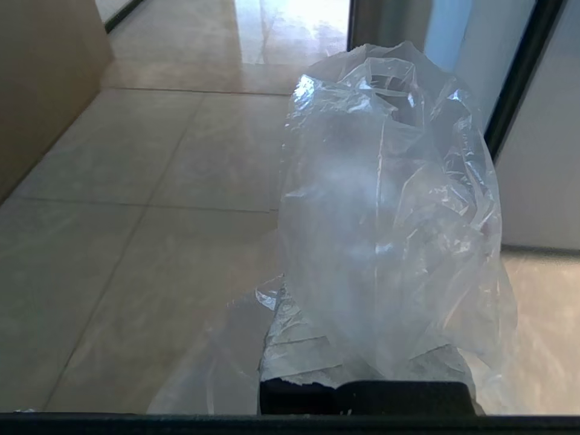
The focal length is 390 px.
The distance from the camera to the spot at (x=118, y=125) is 53.2in.
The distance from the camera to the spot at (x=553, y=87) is 24.7in.
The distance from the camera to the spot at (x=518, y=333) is 30.1in.
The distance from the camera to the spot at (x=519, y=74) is 25.0in.
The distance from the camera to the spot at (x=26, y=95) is 45.7in.
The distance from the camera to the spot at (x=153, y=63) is 65.6in.
